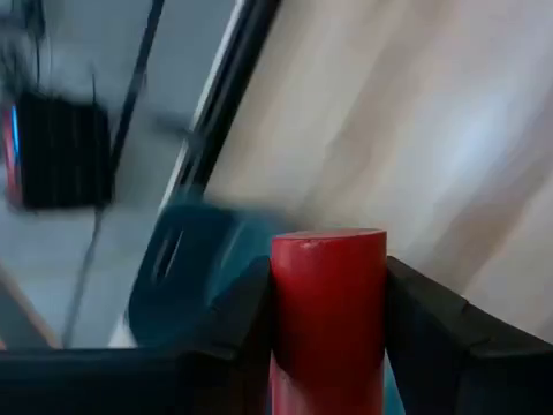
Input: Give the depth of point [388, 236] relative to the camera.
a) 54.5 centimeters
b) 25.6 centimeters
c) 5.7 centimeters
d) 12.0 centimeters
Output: b
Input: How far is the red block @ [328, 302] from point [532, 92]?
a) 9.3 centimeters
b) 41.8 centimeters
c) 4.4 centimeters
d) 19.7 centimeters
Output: d
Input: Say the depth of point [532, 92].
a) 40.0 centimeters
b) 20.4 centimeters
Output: b
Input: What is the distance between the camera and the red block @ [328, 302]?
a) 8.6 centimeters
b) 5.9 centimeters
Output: a
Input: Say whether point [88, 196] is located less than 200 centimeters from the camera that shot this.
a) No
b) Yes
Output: b
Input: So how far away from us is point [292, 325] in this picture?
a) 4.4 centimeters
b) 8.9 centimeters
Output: b
